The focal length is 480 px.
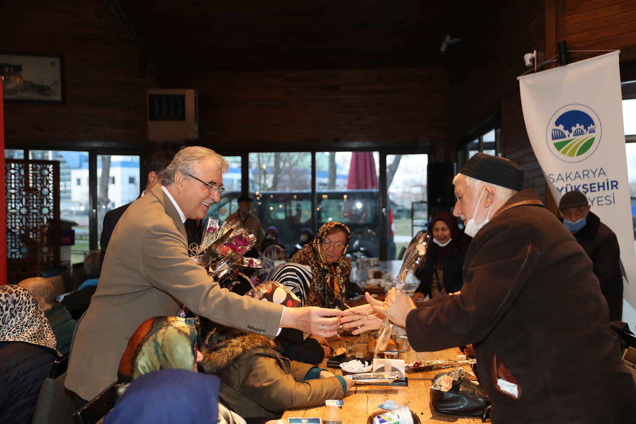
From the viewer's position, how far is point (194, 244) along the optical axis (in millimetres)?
3010

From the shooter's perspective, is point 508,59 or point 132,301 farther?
point 508,59

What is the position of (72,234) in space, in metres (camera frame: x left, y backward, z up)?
(4.39, -8.66, -0.40)

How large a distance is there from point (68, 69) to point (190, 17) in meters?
2.68

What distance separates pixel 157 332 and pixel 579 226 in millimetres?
3405

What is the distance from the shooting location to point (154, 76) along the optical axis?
28.4ft

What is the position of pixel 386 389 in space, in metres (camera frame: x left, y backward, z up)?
(-0.32, -2.27, -0.83)

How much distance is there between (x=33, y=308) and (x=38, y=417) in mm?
668

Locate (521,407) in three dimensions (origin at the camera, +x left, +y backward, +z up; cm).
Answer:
(-64, -151, -61)

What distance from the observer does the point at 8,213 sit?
24.3ft

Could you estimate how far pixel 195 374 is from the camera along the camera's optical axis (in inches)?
39.8

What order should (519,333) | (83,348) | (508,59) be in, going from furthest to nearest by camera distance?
1. (508,59)
2. (83,348)
3. (519,333)

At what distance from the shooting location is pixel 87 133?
8.91 meters

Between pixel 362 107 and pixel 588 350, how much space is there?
8.11 metres

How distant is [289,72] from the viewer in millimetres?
9297

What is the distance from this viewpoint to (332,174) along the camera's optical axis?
942cm

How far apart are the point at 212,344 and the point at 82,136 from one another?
775 cm

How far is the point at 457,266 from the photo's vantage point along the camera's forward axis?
14.9 ft

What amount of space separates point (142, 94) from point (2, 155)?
6.09 metres

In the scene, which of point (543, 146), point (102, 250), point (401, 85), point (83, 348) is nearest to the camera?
point (83, 348)

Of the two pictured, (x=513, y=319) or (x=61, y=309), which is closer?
(x=513, y=319)

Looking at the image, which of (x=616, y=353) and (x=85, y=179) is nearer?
(x=616, y=353)

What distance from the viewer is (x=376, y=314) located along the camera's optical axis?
2400mm
